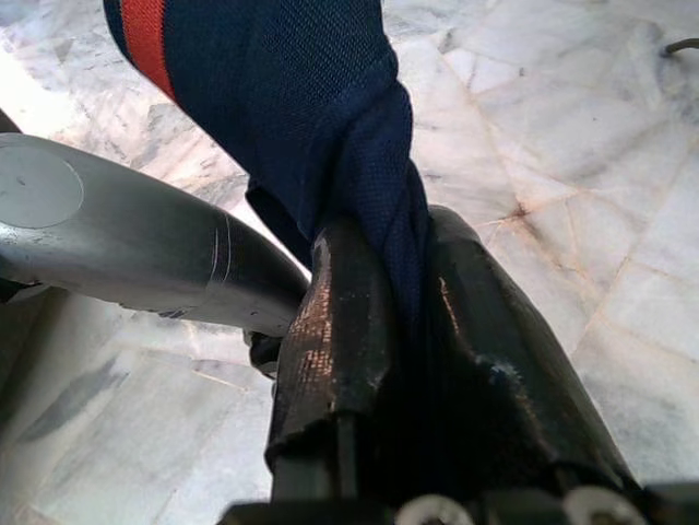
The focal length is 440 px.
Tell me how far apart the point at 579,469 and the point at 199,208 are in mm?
302

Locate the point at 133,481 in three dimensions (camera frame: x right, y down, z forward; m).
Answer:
(-0.386, 0.392, 0.765)

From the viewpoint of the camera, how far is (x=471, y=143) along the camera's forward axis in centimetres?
100.4

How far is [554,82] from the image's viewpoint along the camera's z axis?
3.430 feet

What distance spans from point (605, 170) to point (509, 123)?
0.23 metres

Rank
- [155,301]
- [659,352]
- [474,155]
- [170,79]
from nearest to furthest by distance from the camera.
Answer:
[170,79] → [155,301] → [659,352] → [474,155]

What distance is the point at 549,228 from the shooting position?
0.88 m

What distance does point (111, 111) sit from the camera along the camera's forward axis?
122.7 cm

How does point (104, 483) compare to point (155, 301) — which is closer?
point (155, 301)

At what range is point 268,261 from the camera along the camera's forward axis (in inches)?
14.72

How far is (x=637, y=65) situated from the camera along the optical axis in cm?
102.6

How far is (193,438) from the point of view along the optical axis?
2.558 ft

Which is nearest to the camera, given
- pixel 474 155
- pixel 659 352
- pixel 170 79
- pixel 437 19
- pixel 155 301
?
pixel 170 79

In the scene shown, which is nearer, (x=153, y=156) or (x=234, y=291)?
(x=234, y=291)

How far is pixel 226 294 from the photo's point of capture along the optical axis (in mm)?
340

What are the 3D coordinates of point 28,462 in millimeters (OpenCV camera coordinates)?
(-613, 385, 825)

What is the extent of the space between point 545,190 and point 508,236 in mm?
136

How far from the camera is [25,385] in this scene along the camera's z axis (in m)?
0.90

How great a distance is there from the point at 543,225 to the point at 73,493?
101.0 centimetres

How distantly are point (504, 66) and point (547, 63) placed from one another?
0.10 metres

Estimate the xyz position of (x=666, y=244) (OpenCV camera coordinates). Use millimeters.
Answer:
(586, -25, 819)

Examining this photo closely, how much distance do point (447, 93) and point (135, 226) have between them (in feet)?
3.22

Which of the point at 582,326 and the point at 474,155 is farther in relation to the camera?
the point at 474,155
